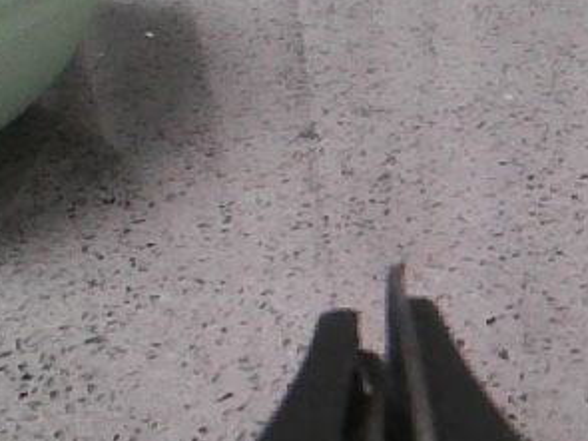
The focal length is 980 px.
Give me the range from the camera to pixel (557,432). Answer in metres.
Answer:
0.201 m.
What's the camera depth reading for pixel (565,356)? Answer in metres.
Answer:
0.217 m.
If I'm looking through this camera, how far away is pixel (567,40)? Answer in metres.
Answer:
0.345 m.
Which lies at the greater depth: pixel (467,334) or pixel (180,120)?
Answer:
Pixel (180,120).
how far away is pixel (523,236) from the camera in this shot
Answer in metres.
Answer:
0.254 m.
